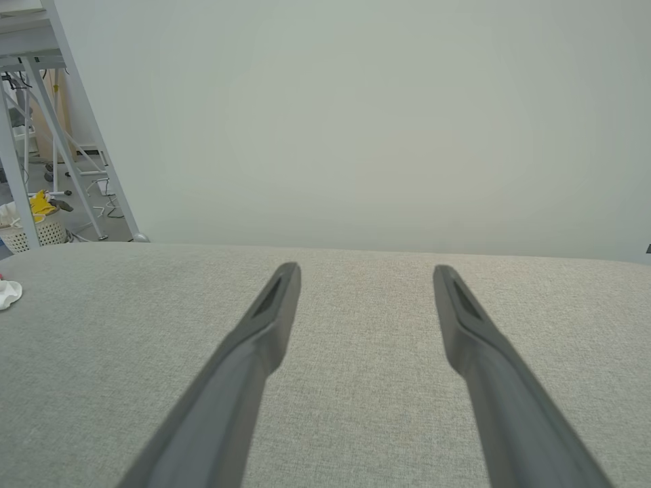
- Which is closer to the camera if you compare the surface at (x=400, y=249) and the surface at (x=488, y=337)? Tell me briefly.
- Should be the surface at (x=488, y=337).
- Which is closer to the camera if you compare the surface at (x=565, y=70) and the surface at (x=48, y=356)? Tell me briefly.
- Should be the surface at (x=48, y=356).
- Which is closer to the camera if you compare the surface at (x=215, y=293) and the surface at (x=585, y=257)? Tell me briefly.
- Should be the surface at (x=215, y=293).
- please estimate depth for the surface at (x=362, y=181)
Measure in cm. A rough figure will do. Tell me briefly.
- Around 66cm.
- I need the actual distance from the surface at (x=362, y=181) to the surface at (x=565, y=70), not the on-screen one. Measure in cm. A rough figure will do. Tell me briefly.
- About 38cm apart.
